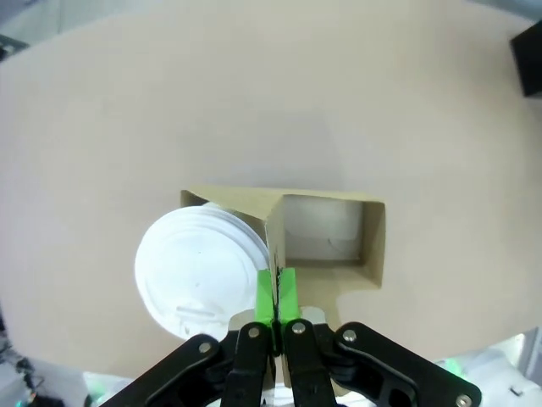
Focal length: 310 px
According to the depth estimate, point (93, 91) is 40.2 cm from the camera.
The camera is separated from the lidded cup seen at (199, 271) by 17.3 cm.
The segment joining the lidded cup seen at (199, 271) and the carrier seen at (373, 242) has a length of 26.3 cm.
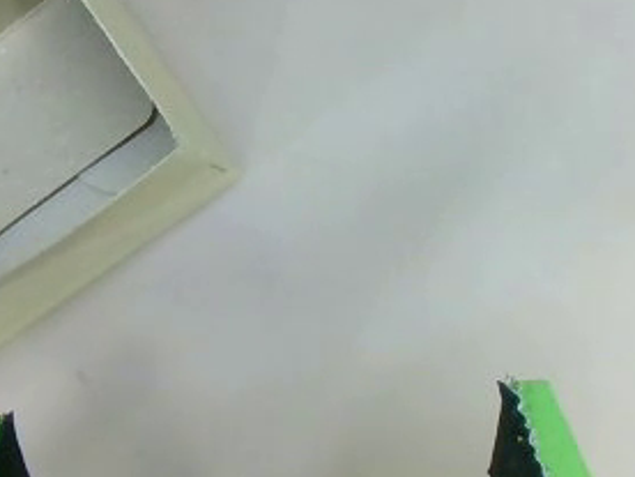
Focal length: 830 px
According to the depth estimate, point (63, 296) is 23.2 cm from the camera.
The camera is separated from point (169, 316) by 24.3 cm.
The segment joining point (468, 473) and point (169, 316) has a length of 10.0 cm.
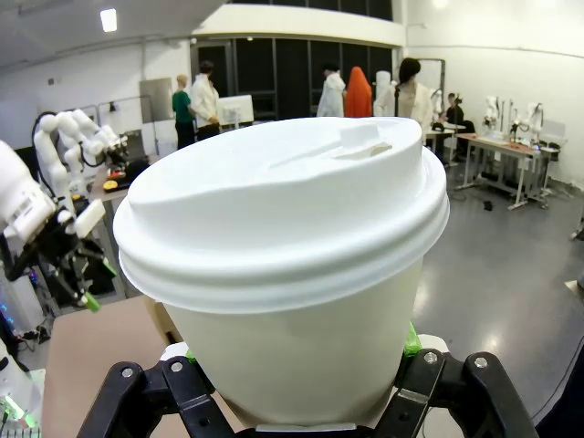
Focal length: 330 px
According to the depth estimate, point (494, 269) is 253.9 cm from the camera.
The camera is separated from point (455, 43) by 546.5 cm.
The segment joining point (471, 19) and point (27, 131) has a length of 867.3 cm.
